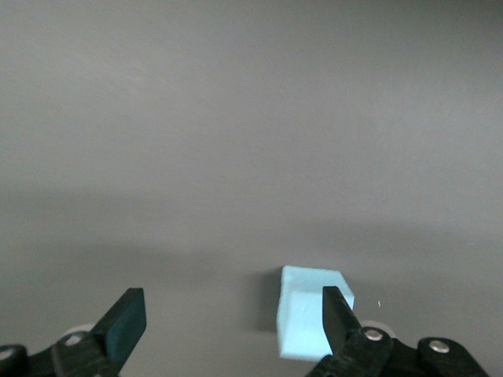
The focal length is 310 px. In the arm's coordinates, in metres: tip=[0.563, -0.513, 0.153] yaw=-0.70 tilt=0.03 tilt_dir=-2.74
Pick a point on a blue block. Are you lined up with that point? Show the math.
Blue block: pixel (302, 341)
Going straight down, the gripper lands at: (246, 234)
Offset right in the image ≈ 0.049 m
Offset up in the image ≈ -0.077 m
Image right, in the arm's axes = (cos(yaw), sin(yaw)) = (cos(-0.70), sin(-0.70)) = (0.765, -0.644)
Image up, in the arm's axes = (-sin(yaw), cos(yaw)) = (0.644, 0.765)
Move = offset right × image right + offset up × image up = 0.049 × (0.765, -0.644) + (-0.077) × (0.644, 0.765) = (-0.012, -0.090) m
Goal = tip + move = (0.563, -0.513) + (-0.012, -0.090) = (0.551, -0.603) m
Distance to move = √((-0.012)² + (-0.090)²) = 0.091 m
Lined up (within 0.02 m)? 0.091 ≥ 0.02, so no
